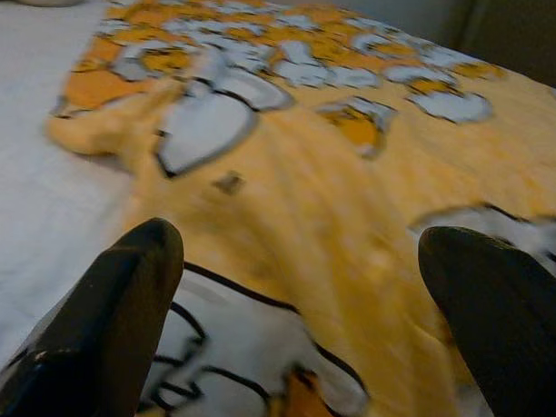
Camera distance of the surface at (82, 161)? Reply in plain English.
Roughly 38 centimetres from the viewpoint.
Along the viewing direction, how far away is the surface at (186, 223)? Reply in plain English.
30 centimetres.
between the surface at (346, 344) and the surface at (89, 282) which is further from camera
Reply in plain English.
The surface at (346, 344) sits farther back.
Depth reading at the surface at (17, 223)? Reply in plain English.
I'd say 31 centimetres.
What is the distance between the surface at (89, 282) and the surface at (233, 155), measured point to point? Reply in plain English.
25 centimetres or so.
